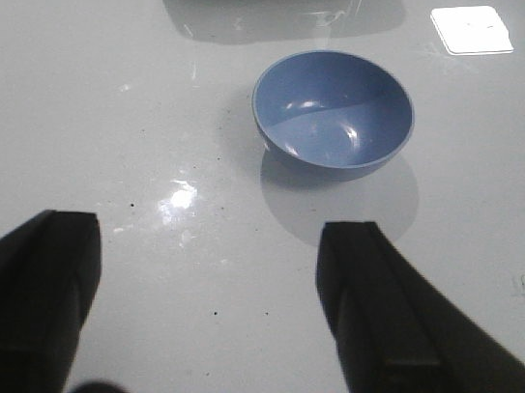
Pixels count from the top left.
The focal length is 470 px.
Question: What's the minimum gripper opening that fits around the blue bowl? Roughly is fine. Don't use digits.
Answer: thirteen centimetres

Question: How far does the camera sit from the blue bowl? Roughly is fine. Don't use digits.
Answer: forty-six centimetres

